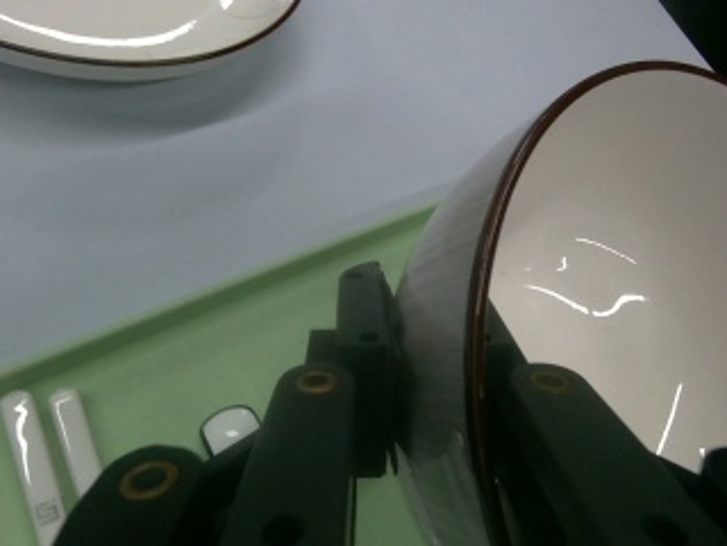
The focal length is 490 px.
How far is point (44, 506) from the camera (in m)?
0.125
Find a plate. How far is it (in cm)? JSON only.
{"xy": [128, 39], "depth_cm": 19.7}
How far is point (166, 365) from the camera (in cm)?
15.4
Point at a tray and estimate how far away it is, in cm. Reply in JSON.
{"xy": [198, 358], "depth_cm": 15.9}
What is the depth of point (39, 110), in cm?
17.4
